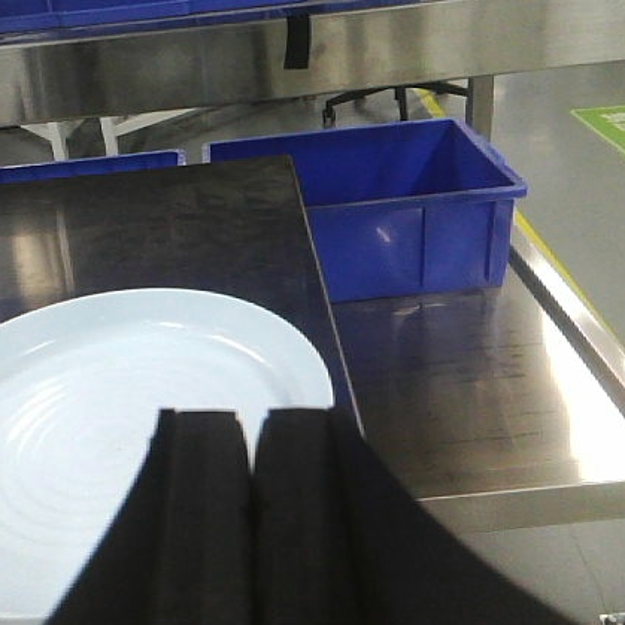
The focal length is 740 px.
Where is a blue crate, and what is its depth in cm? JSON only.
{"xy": [407, 202], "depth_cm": 102.6}
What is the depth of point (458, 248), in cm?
107.6
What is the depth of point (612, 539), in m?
1.216
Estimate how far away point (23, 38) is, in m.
0.590
